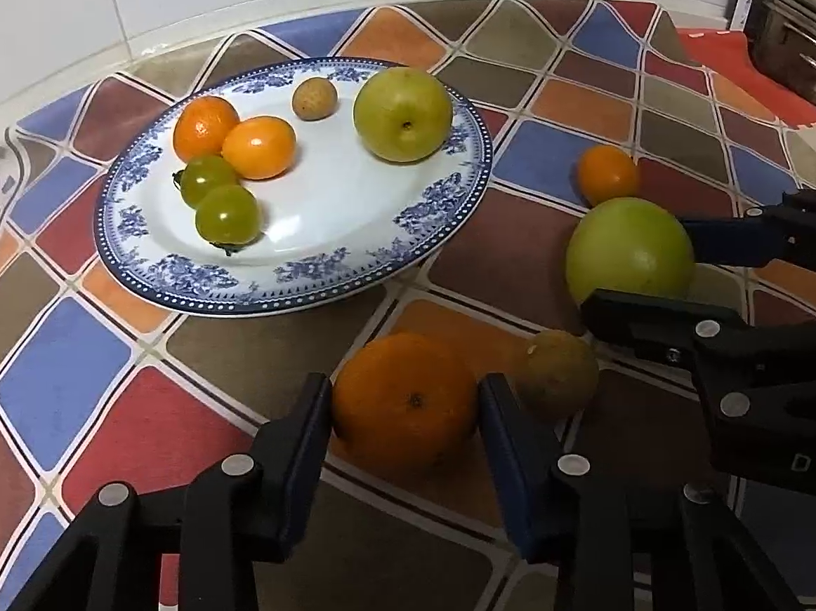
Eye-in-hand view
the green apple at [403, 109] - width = 5 centimeters
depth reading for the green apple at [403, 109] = 19 centimeters
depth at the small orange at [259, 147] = 19 centimeters
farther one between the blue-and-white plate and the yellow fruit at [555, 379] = the blue-and-white plate
